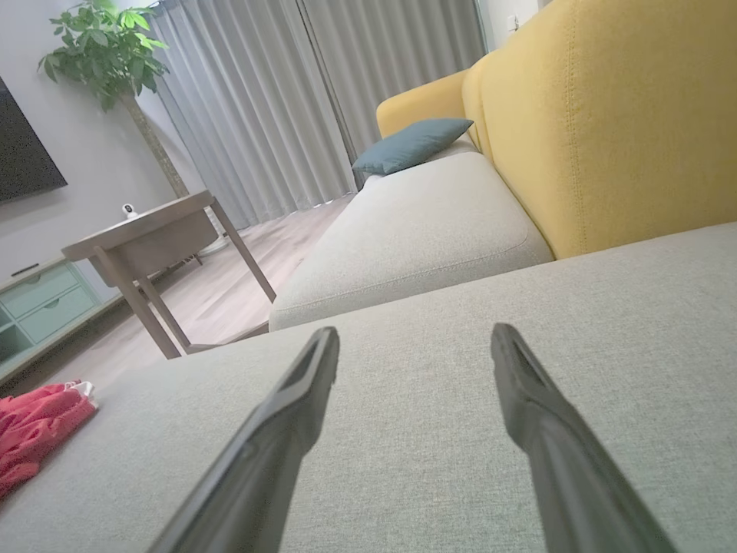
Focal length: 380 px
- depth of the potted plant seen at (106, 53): 292.1cm.
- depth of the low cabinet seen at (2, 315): 197.1cm.
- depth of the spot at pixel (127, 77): 311.5cm.
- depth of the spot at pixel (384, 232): 84.7cm.
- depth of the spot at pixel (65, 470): 42.5cm.
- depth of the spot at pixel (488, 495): 21.0cm.
